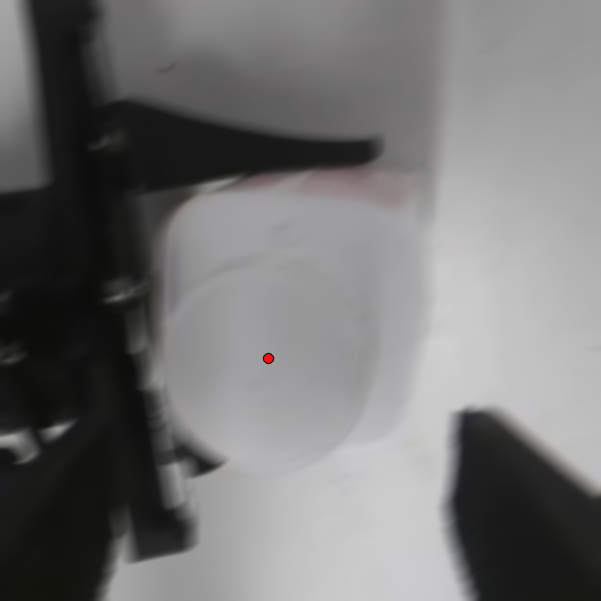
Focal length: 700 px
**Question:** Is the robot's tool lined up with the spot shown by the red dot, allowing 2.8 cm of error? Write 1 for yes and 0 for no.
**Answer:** 1

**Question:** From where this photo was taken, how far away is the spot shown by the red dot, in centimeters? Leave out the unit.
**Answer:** 12.2

